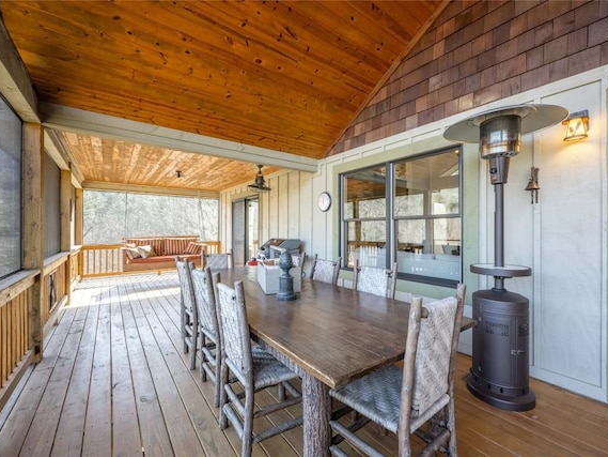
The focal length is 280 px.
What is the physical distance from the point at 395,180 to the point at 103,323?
4359 mm

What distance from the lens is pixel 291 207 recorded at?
572 cm

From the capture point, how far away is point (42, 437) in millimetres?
1806

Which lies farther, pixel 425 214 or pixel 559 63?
pixel 425 214

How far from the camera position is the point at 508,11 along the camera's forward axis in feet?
8.18

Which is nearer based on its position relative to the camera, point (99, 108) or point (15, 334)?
point (15, 334)

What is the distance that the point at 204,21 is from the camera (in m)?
2.49

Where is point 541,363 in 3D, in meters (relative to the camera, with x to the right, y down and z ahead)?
(2.01, 1.14, 2.31)

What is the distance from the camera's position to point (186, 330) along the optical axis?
9.74 ft

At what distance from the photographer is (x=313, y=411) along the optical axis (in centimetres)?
136

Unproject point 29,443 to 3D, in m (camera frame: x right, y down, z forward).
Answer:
(-1.64, 1.29, 1.75)

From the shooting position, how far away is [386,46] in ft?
10.7

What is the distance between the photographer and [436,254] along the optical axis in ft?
10.3

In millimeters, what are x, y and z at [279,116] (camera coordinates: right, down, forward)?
(-313, -1476, 3719)

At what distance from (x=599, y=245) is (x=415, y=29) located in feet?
9.26

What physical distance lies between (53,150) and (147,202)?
16.5 feet

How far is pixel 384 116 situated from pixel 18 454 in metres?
4.31

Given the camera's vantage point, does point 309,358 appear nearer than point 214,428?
Yes

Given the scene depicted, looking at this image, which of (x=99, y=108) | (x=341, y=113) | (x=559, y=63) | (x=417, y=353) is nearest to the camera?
(x=417, y=353)

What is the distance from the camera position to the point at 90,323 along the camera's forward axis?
3948mm

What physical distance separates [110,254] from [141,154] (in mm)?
3816

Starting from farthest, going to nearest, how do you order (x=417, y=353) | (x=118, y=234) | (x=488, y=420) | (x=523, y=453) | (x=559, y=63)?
1. (x=118, y=234)
2. (x=559, y=63)
3. (x=488, y=420)
4. (x=523, y=453)
5. (x=417, y=353)

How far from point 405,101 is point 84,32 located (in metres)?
3.17
